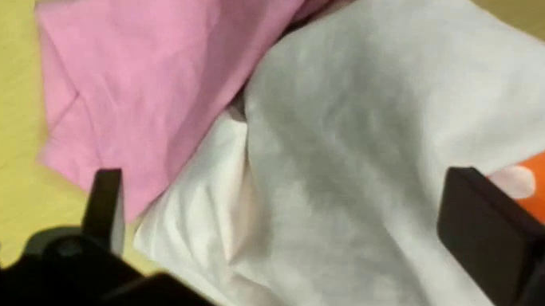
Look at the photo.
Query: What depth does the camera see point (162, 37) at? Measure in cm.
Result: 31.1 cm.
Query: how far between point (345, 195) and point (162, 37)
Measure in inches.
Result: 5.5 in.
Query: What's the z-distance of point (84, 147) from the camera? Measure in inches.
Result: 12.8 in.
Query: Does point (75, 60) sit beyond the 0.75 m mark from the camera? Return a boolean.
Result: False
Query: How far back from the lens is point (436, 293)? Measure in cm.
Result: 20.4 cm.
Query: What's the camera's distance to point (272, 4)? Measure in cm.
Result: 28.1 cm.
